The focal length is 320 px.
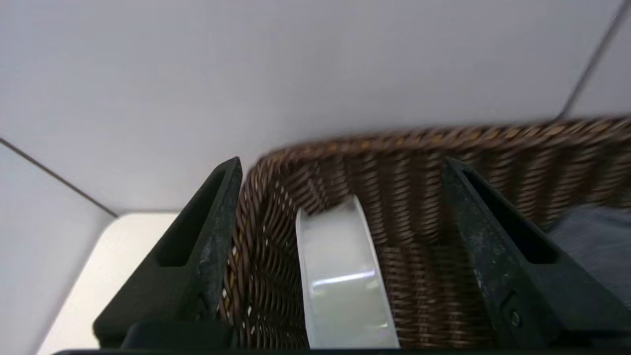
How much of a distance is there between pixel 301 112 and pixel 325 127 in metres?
0.019

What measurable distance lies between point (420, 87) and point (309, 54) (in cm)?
6.2

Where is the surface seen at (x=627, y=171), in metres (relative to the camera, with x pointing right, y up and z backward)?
(0.181, 0.002, -0.181)

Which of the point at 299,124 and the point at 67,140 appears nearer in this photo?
the point at 299,124

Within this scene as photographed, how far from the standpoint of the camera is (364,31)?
0.149m

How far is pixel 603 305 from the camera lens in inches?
2.47

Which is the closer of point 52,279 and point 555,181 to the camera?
point 555,181

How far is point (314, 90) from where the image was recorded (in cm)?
18.2

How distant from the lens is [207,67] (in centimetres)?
17.6

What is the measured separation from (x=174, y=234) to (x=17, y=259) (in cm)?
28.9

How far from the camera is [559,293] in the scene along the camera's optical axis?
66mm

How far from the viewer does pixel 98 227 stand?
341 millimetres

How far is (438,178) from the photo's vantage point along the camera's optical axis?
0.659 feet

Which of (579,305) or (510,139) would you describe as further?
(510,139)

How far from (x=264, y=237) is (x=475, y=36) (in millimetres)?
149

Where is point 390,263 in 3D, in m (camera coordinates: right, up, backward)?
(0.060, -0.068, -0.245)

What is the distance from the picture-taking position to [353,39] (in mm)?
153

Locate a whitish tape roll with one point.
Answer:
(340, 290)
